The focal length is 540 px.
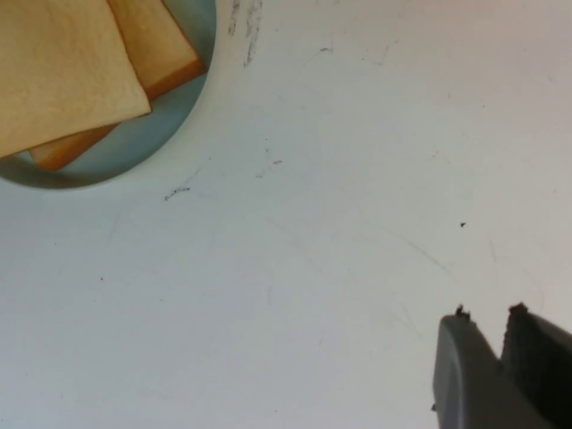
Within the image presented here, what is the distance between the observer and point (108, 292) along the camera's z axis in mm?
329

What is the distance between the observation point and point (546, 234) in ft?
0.950

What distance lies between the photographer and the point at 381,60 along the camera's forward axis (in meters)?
0.318

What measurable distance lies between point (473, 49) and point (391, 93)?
0.051 m

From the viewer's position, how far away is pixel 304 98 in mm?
324

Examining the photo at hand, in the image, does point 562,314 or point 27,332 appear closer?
point 562,314

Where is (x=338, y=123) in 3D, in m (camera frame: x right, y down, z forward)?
(0.030, -0.053, 0.318)

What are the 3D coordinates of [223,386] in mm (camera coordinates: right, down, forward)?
(-36, 99, 308)

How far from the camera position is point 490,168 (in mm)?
299

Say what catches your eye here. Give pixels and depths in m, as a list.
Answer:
- white table [300, 267]: 0.310 m

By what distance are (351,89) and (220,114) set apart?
8.0 cm

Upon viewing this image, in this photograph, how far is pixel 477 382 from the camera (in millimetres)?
87

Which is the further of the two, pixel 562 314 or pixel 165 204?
pixel 165 204

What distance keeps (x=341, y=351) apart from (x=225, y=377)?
2.69 inches

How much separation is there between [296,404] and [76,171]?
7.68 inches

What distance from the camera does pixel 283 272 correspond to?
0.311 meters

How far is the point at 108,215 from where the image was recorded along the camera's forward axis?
1.101 feet
